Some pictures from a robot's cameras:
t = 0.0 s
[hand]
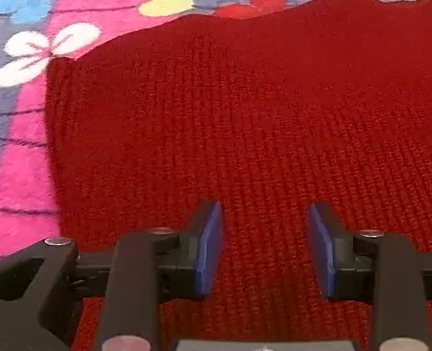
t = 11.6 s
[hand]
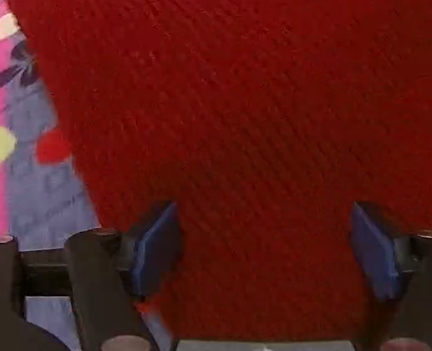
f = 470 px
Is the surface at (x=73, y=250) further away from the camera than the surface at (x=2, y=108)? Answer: No.
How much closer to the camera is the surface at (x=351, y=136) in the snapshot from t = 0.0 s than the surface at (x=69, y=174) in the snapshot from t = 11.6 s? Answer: 4.6 centimetres.
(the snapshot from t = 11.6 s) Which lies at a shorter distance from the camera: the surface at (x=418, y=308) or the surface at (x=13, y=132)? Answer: The surface at (x=418, y=308).
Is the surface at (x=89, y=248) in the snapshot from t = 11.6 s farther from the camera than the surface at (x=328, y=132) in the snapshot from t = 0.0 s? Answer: No.
